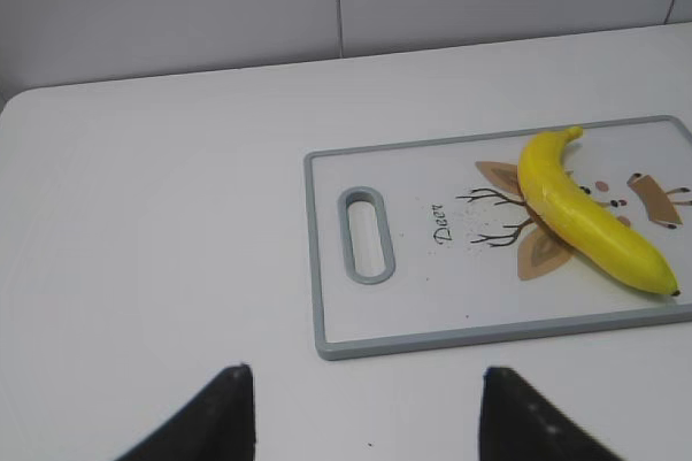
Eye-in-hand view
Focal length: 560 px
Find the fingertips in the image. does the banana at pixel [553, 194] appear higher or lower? The banana at pixel [553, 194] is higher in the image.
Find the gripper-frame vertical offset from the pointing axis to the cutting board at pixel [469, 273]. Move the gripper 0.090 m down.
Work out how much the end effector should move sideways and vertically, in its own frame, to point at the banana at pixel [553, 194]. Move the gripper 0.150 m right and 0.036 m down.
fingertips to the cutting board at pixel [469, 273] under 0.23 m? no
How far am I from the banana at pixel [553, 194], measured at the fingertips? Around 0.368 m to the banana.
